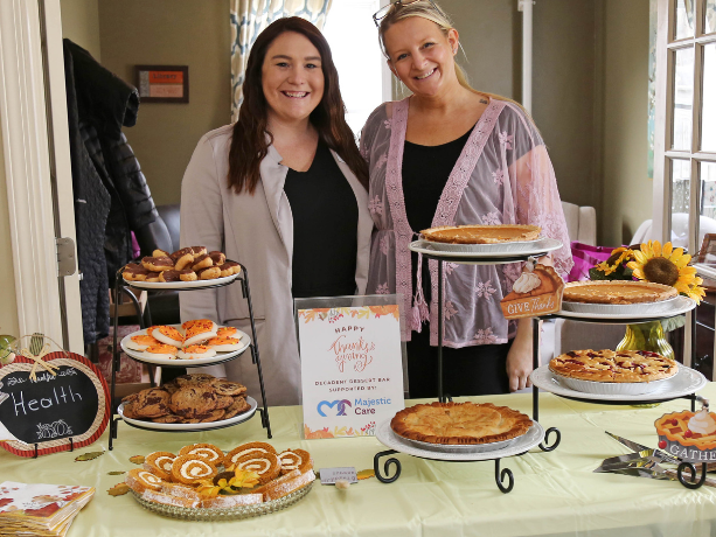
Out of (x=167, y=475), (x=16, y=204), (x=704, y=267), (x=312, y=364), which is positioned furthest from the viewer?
(x=704, y=267)

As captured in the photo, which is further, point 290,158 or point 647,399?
point 290,158

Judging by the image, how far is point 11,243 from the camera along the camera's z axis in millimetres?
1858

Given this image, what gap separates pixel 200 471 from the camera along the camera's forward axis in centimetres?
128

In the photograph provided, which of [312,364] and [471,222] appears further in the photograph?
[471,222]

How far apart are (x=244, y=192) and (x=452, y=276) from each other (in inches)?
20.8

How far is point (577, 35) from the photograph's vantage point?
18.4 feet

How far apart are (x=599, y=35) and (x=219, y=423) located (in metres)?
4.96

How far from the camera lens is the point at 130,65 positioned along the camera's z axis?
18.7ft

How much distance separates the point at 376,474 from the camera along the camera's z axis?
131cm

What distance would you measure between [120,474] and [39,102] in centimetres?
93

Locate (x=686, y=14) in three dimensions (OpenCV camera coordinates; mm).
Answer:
(1197, -926, 2880)

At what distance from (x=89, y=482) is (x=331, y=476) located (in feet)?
1.34

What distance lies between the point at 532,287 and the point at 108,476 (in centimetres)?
80

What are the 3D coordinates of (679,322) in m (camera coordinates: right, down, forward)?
(0.70, 0.12, 1.73)

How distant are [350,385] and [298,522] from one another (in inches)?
15.6

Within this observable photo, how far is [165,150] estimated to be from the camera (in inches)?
228

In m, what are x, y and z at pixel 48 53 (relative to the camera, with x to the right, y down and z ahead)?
(-0.73, -0.51, 1.86)

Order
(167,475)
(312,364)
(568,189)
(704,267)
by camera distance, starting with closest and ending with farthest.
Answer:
(167,475) < (312,364) < (704,267) < (568,189)

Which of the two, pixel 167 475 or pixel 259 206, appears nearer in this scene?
pixel 167 475

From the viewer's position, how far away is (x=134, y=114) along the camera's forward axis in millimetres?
2921

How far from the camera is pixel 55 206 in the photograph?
6.35 ft

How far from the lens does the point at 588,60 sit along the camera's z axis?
18.5ft
